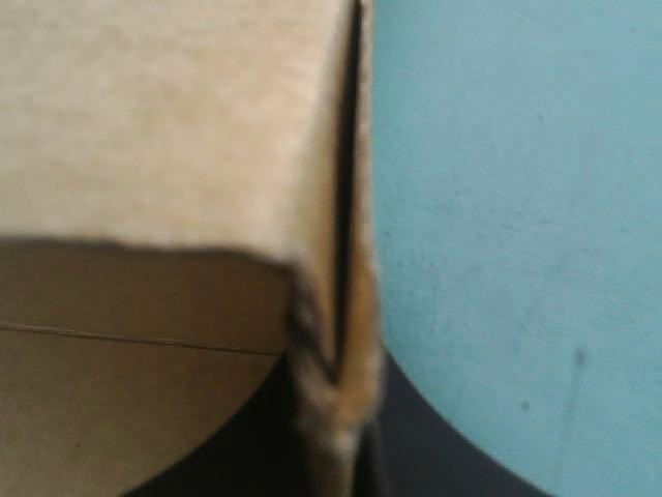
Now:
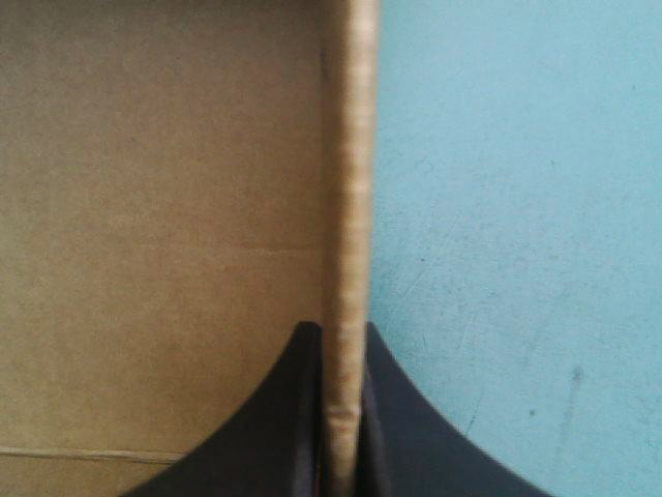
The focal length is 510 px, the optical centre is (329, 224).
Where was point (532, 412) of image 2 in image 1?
[526, 405]
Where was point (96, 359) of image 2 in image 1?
out of view
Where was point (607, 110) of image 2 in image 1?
[600, 54]
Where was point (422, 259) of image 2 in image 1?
[389, 233]
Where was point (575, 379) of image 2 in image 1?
[579, 365]
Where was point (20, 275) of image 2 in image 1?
out of view
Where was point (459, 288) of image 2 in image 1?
[433, 263]
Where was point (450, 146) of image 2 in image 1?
[419, 107]
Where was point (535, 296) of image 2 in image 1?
[524, 268]
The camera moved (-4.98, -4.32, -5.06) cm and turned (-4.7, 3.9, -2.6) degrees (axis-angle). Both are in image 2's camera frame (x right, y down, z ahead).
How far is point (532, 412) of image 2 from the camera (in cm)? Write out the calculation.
In image 1: (526, 405)
Lens distortion: small
Without the rotation = (526, 405) rotated by (4.7, -3.9, 2.6) degrees = (476, 363)
Parallax in x = 476 − 532 = -56 px
Pixels from centre = 476 − 329 = 147 px
Depth = (focal length × move right − pixels from centre × move ahead) / parallax = (510 × (-4.98) − 147 × (-5.06)) / (-56) = (-2539.8 − (-743.82)) / (-56) = -1795.98 / (-56) = 32.1 cm
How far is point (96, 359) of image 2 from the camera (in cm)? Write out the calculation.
In image 1: out of view, so can't triangulate
Depth by eye ≈ 18.7 cm
